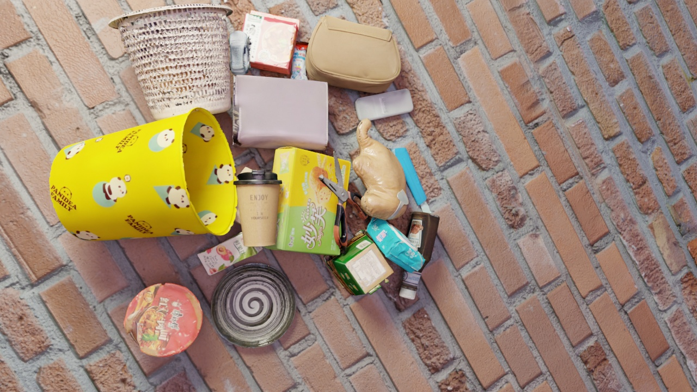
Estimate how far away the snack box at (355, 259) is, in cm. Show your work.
Edge pixels: (345, 246), (378, 289)
Actual span across the view ≈ 11.6 cm
Apparent span = √((378 - 345)² + (289 - 246)²) = 54 px
Focal length ≈ 500 px
Depth = focal length × actual span / apparent span = 500 × 11.6 / 54 = 107.4 cm
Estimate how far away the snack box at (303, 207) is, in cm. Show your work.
Edge pixels: (303, 149), (303, 253)
Actual span across the view ≈ 21.6 cm
Apparent span = 253 - 149 = 104 px
Depth = focal length × actual span / apparent span = 500 × 21.6 / 104 = 103.8 cm
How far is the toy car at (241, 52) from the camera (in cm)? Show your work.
Edge pixels: (239, 30), (239, 75)
Actual span across the view ≈ 9.1 cm
Apparent span = 75 - 30 = 45 px
Depth = focal length × actual span / apparent span = 500 × 9.1 / 45 = 101.1 cm
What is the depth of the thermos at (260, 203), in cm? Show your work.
Edge pixels: (258, 170), (256, 247)
Actual span across the view ≈ 14.7 cm
Apparent span = √((258 - 256)² + (247 - 170)²) = 77 px
Depth = focal length × actual span / apparent span = 500 × 14.7 / 77 = 95.5 cm
